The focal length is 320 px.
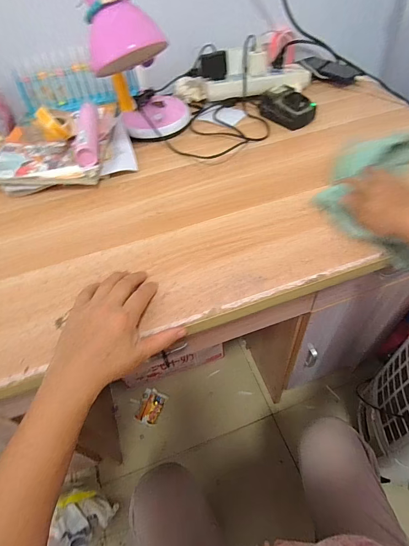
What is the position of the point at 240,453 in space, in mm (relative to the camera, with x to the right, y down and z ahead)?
(104, 525, 911)

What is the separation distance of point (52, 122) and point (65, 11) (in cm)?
20.3

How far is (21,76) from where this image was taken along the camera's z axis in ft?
2.038

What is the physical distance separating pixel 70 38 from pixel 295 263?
58.7cm

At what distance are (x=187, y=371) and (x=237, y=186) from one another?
0.696 m

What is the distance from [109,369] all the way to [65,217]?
0.949 ft

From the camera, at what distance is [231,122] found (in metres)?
0.656

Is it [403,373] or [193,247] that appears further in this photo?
[403,373]

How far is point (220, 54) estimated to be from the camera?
66.5cm

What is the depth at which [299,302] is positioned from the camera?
0.512 metres

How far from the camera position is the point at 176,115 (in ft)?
2.094

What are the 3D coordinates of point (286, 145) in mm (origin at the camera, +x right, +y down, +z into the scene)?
(152, -233, 594)

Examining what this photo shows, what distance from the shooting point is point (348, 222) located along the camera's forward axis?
44.0cm

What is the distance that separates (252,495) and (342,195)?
2.752 ft

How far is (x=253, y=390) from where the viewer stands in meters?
1.021

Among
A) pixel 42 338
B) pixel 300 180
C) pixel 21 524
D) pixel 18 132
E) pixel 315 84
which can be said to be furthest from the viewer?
pixel 315 84

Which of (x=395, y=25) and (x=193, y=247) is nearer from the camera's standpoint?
(x=193, y=247)

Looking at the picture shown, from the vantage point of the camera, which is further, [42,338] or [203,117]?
[203,117]

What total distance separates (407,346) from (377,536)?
0.360 meters

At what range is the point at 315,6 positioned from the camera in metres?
0.814

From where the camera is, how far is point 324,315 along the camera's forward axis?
605 millimetres

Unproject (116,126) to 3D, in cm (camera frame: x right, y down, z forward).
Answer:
(-16.7, -27.7, 62.2)

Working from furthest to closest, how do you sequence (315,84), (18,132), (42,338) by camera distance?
(315,84), (18,132), (42,338)
